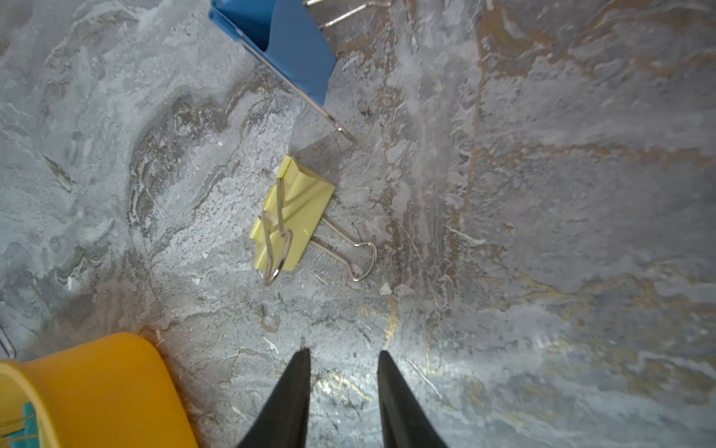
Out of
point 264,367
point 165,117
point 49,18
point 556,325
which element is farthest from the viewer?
point 49,18

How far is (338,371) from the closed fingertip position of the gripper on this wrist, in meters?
0.05

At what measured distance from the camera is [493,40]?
0.11m

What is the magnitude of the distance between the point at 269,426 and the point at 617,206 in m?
0.14

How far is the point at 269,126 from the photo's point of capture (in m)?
0.15

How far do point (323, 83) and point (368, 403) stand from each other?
161 mm

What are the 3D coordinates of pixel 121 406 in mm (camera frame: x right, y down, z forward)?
(-130, 101, 147)

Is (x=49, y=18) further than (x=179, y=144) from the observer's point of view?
Yes

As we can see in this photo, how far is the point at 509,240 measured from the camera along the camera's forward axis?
110mm

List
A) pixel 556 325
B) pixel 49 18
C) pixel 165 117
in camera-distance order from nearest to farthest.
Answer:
pixel 556 325, pixel 165 117, pixel 49 18

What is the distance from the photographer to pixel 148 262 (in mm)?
191

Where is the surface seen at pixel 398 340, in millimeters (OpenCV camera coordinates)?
(28, 57, 129)

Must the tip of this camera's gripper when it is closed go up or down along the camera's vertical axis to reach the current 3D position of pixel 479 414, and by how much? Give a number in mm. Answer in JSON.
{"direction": "down", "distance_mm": 34}

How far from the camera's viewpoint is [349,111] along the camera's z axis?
13.2cm

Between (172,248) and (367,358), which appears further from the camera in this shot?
(172,248)

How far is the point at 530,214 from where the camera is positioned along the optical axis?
0.11m

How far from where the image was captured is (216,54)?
0.527 ft

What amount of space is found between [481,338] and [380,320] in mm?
47

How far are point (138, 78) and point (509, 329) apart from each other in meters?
0.28

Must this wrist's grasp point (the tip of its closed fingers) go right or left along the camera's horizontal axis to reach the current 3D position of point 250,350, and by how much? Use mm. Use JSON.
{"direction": "left", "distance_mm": 61}

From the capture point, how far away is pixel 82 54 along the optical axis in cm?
20.7

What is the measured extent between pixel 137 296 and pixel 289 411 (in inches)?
7.68

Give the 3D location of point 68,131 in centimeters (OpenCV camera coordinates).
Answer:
(-24.1, -7.3, 21.8)

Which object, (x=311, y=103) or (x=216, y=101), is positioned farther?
(x=216, y=101)

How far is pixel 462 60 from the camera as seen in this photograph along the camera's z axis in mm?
113

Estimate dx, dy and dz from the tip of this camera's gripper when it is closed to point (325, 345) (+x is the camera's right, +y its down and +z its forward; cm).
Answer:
(-1.1, 1.6, 4.8)

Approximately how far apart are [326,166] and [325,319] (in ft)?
0.26
